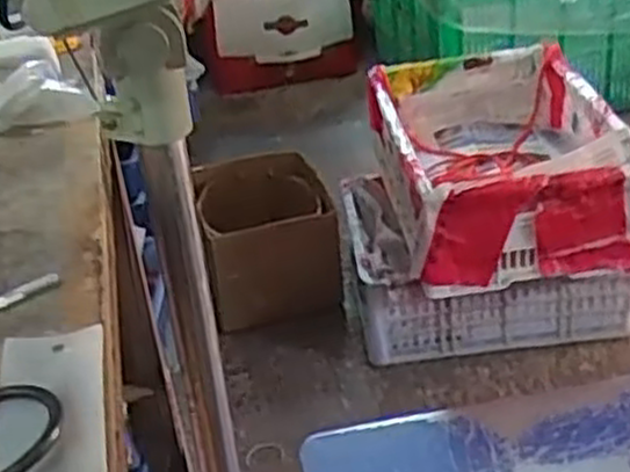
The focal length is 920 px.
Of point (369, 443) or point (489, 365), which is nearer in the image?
point (369, 443)

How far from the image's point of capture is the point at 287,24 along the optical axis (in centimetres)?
260.4

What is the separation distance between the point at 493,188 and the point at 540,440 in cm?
33.3

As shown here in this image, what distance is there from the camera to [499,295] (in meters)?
1.44

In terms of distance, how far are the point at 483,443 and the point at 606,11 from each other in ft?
3.73

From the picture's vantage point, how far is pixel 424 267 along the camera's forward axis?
1.31m

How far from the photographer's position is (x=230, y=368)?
5.184ft

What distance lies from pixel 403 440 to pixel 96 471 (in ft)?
2.62

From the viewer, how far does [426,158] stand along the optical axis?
1560mm

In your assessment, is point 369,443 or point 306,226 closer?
point 369,443

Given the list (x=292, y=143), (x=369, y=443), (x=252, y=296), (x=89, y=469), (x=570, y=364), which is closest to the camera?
(x=89, y=469)

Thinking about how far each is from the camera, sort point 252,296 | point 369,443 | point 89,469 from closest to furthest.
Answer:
point 89,469, point 369,443, point 252,296

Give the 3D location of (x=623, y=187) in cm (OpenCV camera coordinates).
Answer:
(42.1, -6.7, 125.5)

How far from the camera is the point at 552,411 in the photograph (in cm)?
119.3

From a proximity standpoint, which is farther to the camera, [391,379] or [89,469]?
[391,379]

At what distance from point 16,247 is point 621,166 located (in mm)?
895

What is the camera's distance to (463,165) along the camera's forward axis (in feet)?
4.98

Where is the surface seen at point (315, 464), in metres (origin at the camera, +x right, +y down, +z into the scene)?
(0.000, 0.290, 1.166)

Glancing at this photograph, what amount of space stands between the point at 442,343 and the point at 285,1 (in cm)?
143.8

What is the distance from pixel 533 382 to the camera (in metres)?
1.43

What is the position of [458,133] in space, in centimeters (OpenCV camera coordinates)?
(25.5, -18.1, 162.5)

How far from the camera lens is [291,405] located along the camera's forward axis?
1472 millimetres

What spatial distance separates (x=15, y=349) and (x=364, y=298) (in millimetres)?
1031
